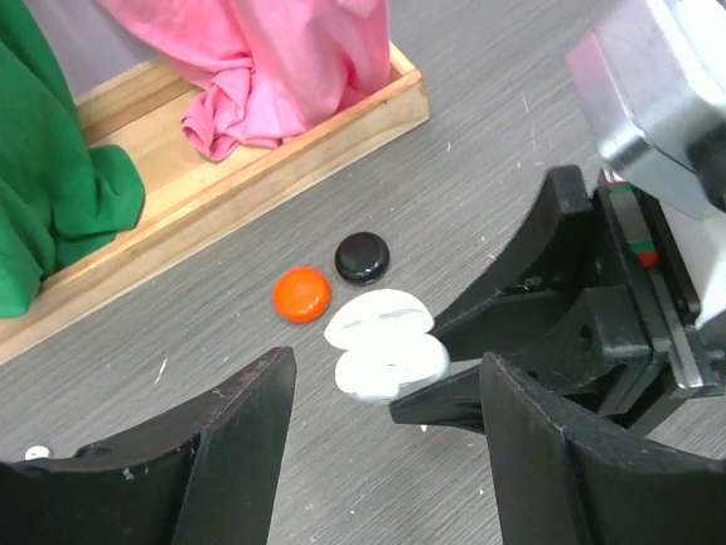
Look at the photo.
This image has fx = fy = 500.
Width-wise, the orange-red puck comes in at 4.8 centimeters.
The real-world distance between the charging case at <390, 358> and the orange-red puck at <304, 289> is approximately 23.5 centimeters.
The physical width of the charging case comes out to 4.6 centimeters.
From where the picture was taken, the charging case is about 20.3 centimeters away.
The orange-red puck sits 42.3 centimeters from the camera.
